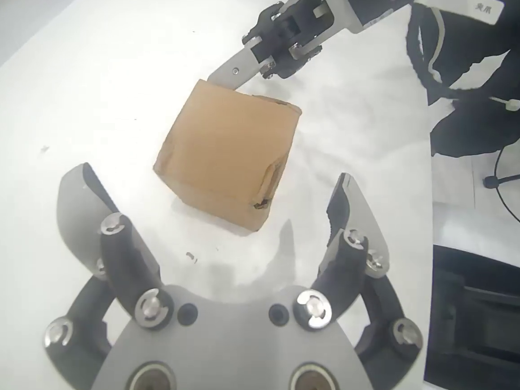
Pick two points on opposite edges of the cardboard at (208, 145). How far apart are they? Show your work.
True size ≈ 8.0 cm
Edges: (169, 132), (282, 171)
Apparent size = √((282 − 169)² + (171 − 132)²) = 120 px
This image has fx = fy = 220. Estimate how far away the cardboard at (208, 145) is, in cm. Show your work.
Distance from the camera = focal length × true size ÷ apparent size = 220 × 8.0 ÷ 120 = 14.7 cm
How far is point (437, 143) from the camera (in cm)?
84.3
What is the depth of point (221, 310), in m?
0.058
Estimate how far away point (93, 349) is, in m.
0.062
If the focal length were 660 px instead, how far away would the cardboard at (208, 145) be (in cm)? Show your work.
Distance from the camera = focal length × true size ÷ apparent size = 660 × 8.0 ÷ 120 = 44.0 cm
